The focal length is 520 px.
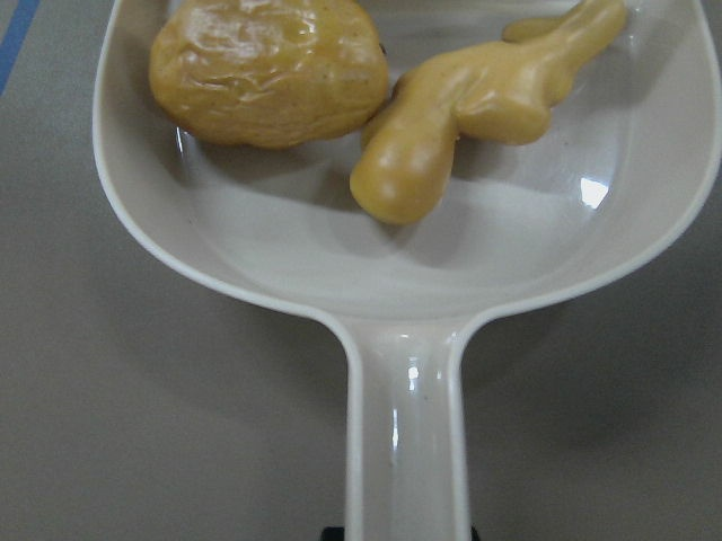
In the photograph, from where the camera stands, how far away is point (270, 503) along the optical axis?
199mm

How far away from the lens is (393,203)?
0.648 ft

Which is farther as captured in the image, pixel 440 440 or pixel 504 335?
pixel 504 335

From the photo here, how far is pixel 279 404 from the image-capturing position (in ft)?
0.680

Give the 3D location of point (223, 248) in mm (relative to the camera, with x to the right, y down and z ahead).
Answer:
(-57, -10, 216)

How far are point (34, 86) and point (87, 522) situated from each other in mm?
194

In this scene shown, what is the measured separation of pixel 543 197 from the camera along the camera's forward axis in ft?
0.721

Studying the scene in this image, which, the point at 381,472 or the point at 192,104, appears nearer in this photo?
the point at 381,472

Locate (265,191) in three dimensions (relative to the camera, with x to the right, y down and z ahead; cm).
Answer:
(-4.1, -3.5, 22.4)

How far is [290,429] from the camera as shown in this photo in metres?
0.205

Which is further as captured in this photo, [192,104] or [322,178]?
[322,178]

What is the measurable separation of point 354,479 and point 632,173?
0.553 ft

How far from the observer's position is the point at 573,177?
222 millimetres

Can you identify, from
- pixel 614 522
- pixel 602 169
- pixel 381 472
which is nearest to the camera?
pixel 381 472

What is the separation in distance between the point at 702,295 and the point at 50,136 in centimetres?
29.0

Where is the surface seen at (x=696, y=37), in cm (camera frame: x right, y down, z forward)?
(13.3, -9.4, 20.6)

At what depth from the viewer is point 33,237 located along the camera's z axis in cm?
22.7

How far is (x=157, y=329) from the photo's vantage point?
8.49 inches

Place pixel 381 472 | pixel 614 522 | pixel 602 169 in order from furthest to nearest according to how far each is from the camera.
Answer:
pixel 602 169 → pixel 614 522 → pixel 381 472

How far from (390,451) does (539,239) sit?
0.383ft

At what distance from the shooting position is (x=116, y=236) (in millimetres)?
226

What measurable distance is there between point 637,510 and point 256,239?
18.0cm

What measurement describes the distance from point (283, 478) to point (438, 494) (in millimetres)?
85
